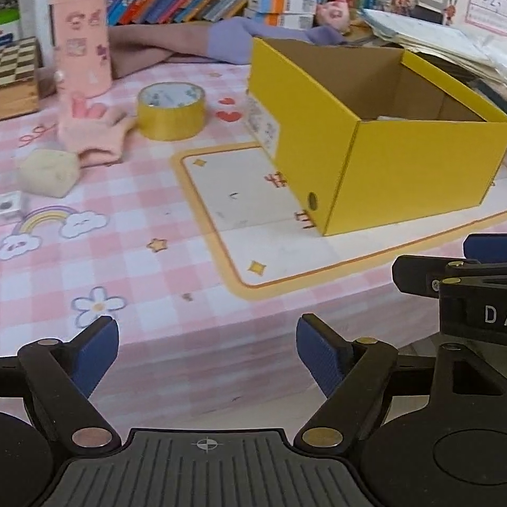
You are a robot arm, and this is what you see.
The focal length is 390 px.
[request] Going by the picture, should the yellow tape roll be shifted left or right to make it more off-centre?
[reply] Left.
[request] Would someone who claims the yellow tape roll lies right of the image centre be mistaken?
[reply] Yes.
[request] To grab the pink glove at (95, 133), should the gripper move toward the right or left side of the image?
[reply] Left.
